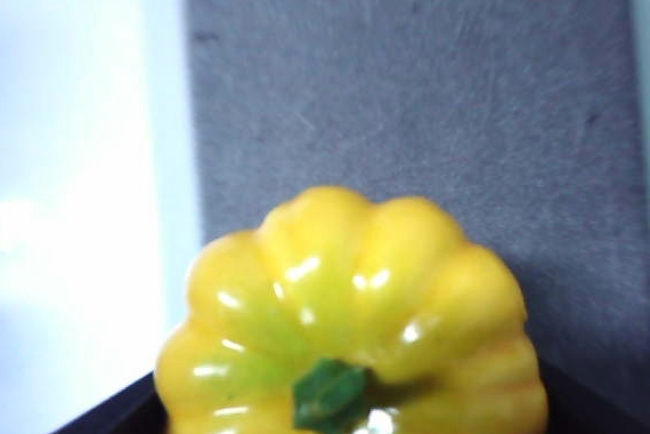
From the end effector fingertips to the pumpkin it is 3.4 centimeters.
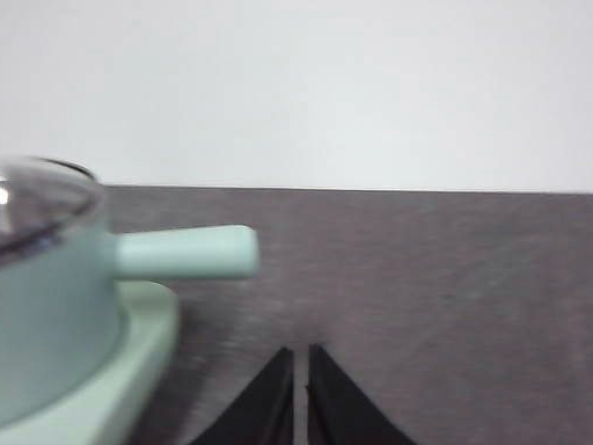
From the end effector fingertips to the steamer @ column 6, row 323 it is 17.8 centimeters.
